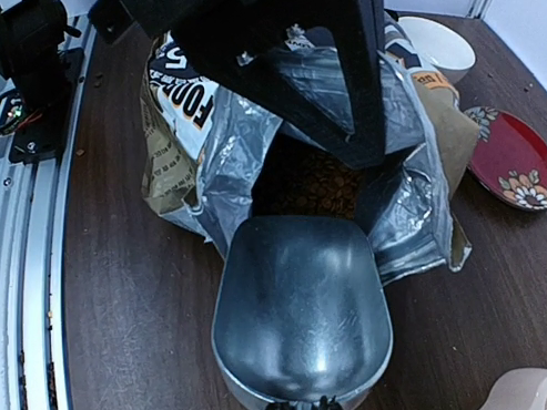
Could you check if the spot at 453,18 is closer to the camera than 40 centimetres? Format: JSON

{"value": false}

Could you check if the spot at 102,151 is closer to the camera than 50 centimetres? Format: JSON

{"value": true}

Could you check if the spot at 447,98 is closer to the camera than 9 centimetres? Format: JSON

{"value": false}

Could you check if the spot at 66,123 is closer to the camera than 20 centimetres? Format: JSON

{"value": false}

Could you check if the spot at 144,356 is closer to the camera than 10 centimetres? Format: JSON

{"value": false}

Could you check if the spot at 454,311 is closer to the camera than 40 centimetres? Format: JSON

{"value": true}

